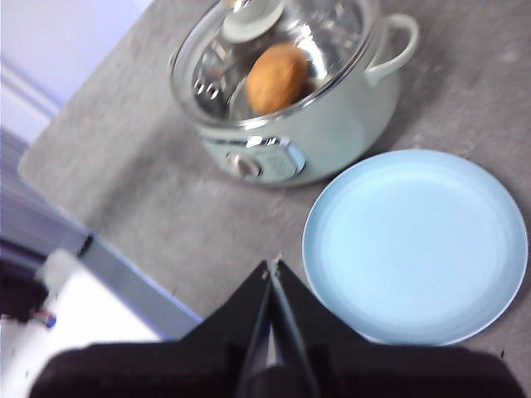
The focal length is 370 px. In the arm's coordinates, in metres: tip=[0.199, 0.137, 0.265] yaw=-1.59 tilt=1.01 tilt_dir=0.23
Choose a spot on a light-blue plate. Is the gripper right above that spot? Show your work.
Light-blue plate: pixel (415, 244)
Spot straight below the gripper: (371, 377)
Offset right in the picture ≈ 0.061 m
Offset up in the picture ≈ 0.116 m
Picture right, in the arm's axes = (cos(yaw), sin(yaw)) = (cos(-1.59), sin(-1.59)) = (-0.019, -1.000)
Picture up, in the arm's axes = (-sin(yaw), cos(yaw)) = (1.000, -0.019)
Move = offset right × picture right + offset up × picture up = 0.061 × (-0.019, -1.000) + 0.116 × (1.000, -0.019) = (0.115, -0.063) m
Goal = tip + move = (0.199, 0.137) + (0.115, -0.063) = (0.314, 0.074) m
Distance to move = √(0.115² + (-0.063)²) = 0.131 m
Lined up (within 0.02 m)? 0.131 ≥ 0.02, so no
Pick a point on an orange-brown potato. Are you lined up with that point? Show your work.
Orange-brown potato: pixel (278, 79)
Spot straight below the gripper: (371, 377)
Offset right in the picture ≈ -0.048 m
Offset up in the picture ≈ 0.297 m
Picture right, in the arm's axes = (cos(yaw), sin(yaw)) = (cos(-1.59), sin(-1.59)) = (-0.019, -1.000)
Picture up, in the arm's axes = (-sin(yaw), cos(yaw)) = (1.000, -0.019)
Move = offset right × picture right + offset up × picture up = -0.048 × (-0.019, -1.000) + 0.297 × (1.000, -0.019) = (0.298, 0.042) m
Goal = tip + move = (0.199, 0.137) + (0.298, 0.042) = (0.497, 0.179) m
Distance to move = √(0.298² + 0.042²) = 0.301 m
Lined up (within 0.02 m)? 0.301 ≥ 0.02, so no
